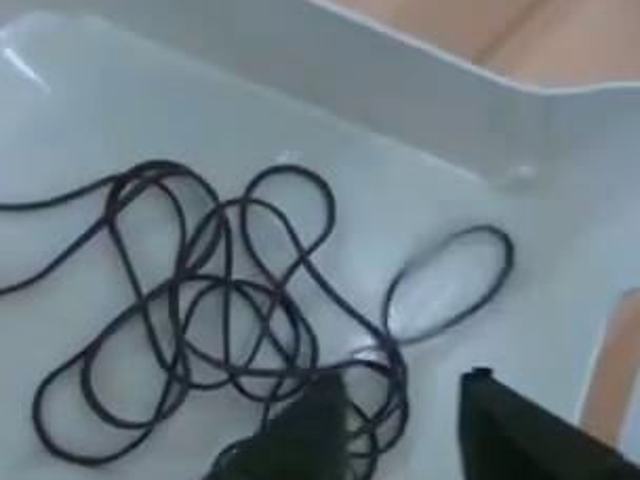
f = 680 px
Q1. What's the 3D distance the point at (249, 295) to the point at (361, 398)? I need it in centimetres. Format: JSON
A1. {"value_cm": 4.6}

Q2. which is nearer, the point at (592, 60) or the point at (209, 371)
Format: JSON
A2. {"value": "point at (209, 371)"}

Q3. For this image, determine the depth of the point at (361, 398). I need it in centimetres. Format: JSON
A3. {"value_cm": 20.5}

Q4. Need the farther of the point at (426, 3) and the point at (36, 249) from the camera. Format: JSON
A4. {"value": "point at (426, 3)"}

